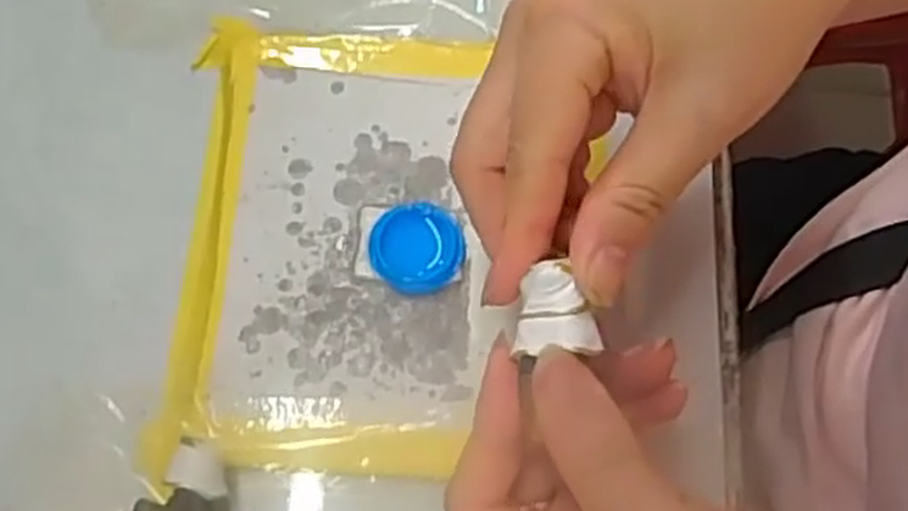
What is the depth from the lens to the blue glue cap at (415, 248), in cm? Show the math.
Edge pixels: (366, 248), (465, 248)
Physical size across the line of sight ~ 3.1 cm
Size in the image = 465 - 366 = 99 px
Focal length ~ 980 px
Distance from the camera = focal length * physical size / size in the image = 980 * 3.1 / 99 = 30.7 cm
